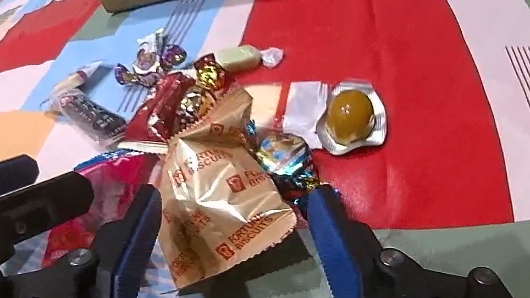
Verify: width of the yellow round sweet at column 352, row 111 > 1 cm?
Yes
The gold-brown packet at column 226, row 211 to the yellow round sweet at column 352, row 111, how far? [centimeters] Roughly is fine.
8 cm or so.
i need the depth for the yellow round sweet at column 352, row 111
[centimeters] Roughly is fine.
Depth: 15 cm.
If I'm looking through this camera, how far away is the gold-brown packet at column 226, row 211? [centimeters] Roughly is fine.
Close to 12 cm.
